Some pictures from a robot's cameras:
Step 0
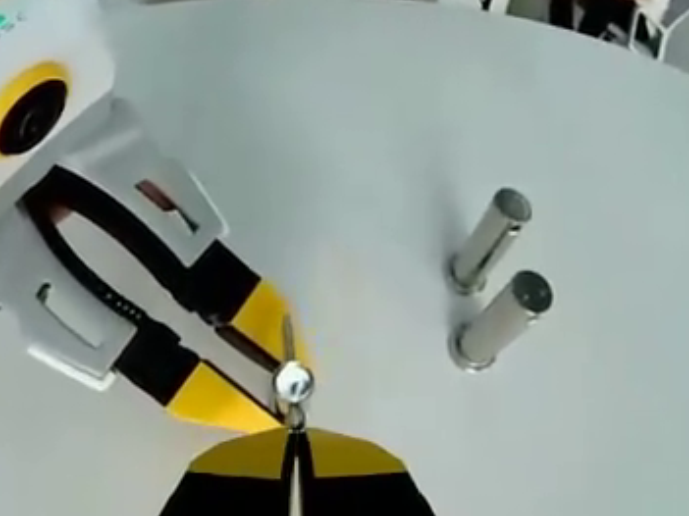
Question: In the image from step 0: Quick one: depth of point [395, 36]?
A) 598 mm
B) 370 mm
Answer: B)

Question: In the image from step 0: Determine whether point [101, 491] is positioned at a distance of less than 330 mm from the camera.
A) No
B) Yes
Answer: B)

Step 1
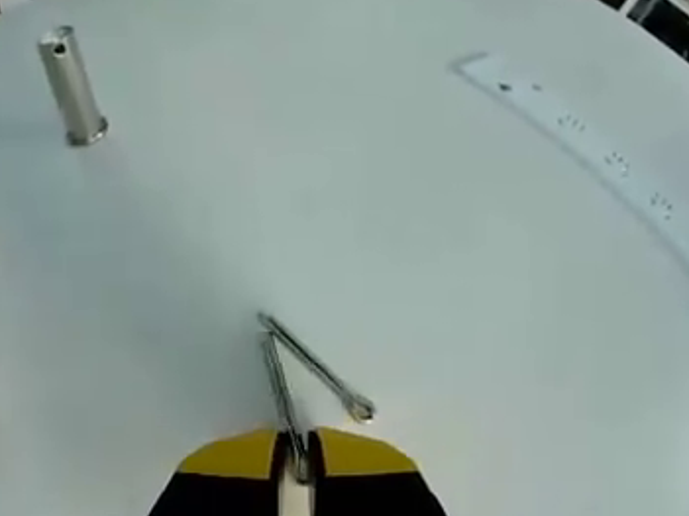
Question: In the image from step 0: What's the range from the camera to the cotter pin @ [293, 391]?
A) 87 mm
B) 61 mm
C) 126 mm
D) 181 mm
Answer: C)

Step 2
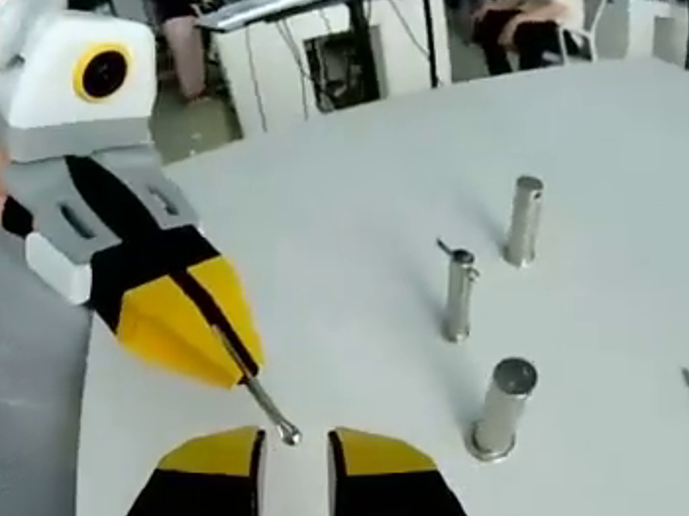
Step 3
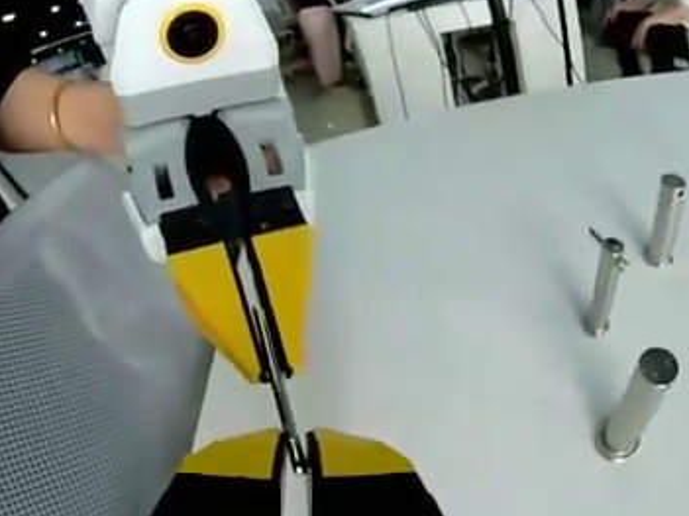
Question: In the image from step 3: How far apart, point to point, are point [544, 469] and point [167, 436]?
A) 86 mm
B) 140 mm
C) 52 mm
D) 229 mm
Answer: D)

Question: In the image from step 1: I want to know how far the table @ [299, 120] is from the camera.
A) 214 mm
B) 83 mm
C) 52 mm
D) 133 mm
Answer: A)

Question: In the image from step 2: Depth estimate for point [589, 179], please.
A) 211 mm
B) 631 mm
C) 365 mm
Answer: C)

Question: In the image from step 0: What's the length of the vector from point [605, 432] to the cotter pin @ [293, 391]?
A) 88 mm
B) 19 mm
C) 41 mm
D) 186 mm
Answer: D)

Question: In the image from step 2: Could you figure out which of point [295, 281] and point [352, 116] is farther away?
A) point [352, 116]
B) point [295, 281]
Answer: A)

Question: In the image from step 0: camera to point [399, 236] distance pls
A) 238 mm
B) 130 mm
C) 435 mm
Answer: A)

